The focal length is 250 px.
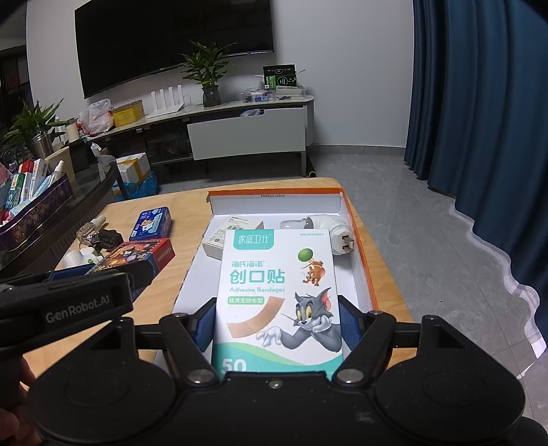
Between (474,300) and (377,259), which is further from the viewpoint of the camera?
(474,300)

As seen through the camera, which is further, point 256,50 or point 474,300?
point 256,50

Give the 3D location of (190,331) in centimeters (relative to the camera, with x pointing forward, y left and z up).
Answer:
(9.3, 3.4, -3.6)

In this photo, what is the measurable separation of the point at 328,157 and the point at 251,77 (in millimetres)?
740

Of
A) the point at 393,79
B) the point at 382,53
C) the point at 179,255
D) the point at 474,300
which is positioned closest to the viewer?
the point at 179,255

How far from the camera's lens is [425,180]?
1.373 m

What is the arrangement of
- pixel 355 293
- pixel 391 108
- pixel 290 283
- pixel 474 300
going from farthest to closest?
pixel 391 108 → pixel 474 300 → pixel 355 293 → pixel 290 283

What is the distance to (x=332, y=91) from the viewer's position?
1408 millimetres

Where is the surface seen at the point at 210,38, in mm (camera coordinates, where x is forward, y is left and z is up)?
(1130, 384, 1199)

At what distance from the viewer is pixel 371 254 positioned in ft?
1.135

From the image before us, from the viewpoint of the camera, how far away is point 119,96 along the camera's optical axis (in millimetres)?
1348

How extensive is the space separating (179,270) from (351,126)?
5.267 feet

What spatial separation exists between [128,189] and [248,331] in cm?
128.8

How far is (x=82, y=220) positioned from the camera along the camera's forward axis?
0.462 meters

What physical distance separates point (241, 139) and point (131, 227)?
3.003 feet

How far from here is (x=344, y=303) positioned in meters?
0.123

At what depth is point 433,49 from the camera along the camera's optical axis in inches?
34.82

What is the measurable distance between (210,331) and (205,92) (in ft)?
4.810

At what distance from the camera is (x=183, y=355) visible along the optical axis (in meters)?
0.064

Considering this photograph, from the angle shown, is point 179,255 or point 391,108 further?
point 391,108

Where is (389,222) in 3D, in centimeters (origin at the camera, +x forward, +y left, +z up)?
(104.6, -50.3, 7.7)

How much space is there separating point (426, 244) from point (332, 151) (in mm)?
1028

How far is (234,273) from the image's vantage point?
135 mm
